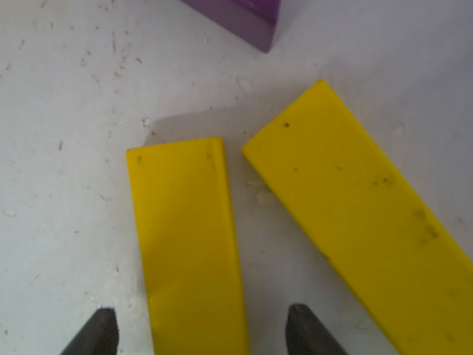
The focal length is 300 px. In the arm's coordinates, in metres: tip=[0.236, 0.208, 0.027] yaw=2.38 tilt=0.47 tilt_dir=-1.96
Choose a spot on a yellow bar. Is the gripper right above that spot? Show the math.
Yellow bar: at (193, 261)
Going straight down, the gripper lands at: (201, 325)
Gap right in the picture ≈ -0.002 m
Gap up in the picture ≈ 0.018 m
Picture right, in the arm's axes = (cos(yaw), sin(yaw)) = (cos(2.38), sin(2.38)) = (-0.724, 0.690)
Picture up, in the arm's axes = (-sin(yaw), cos(yaw)) = (-0.690, -0.724)
Move = gap right · picture right + gap up · picture up = -0.002 · (-0.724, 0.690) + 0.018 · (-0.690, -0.724) = (-0.011, -0.014) m
New position = tip + move = (0.236, 0.208) + (-0.011, -0.014) = (0.225, 0.194) m
Distance to move = √((-0.011)² + (-0.014)²) = 0.018 m
Lined up (within 0.02 m)? 0.018 < 0.02, so yes
